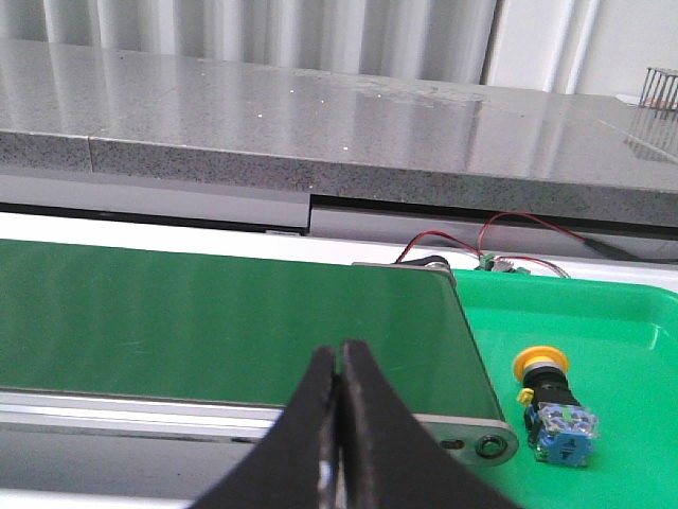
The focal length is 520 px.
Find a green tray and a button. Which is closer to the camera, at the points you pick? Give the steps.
Green tray: pixel (624, 319), depth ≈ 46.8 cm
Button: pixel (554, 407), depth ≈ 32.6 cm
Compare the depths: 32.6 < 46.8
Closer: button
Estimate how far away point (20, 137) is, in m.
0.518
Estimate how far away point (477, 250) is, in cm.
56.5
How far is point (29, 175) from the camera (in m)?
0.539
